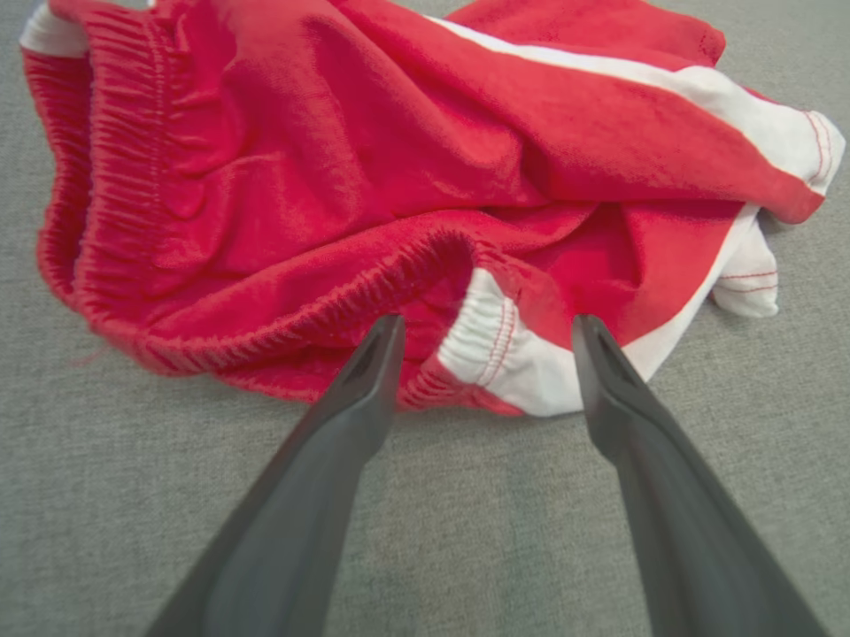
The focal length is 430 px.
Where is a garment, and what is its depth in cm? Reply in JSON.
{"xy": [405, 159], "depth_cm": 12.4}
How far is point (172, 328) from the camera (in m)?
0.108
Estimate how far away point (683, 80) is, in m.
0.140
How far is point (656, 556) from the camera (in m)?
0.061
